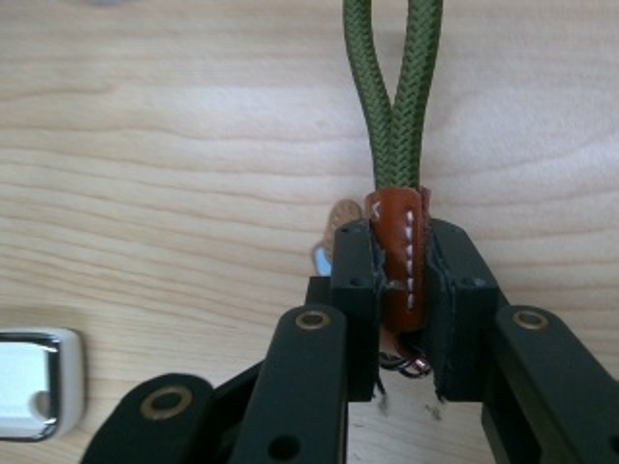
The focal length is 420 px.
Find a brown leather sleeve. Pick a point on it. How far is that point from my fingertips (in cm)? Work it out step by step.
Where the fingertips would meet: pixel (396, 256), depth ≈ 11.2 cm
Brown leather sleeve: pixel (395, 203), depth ≈ 9.0 cm
Ahead = object depth - fingertip depth = 9.0 - 11.2 = -2.2 cm
Right of the fingertips ≈ -0.2 cm
Down from the fingertips ≈ -1.2 cm
Distance = √(ahead² + right² + down²) = √((-2.2)² + (-0.2)² + (-1.2)²) = 2.5 cm
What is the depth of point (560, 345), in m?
0.065
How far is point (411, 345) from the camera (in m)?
0.090
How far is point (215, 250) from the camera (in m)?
0.151
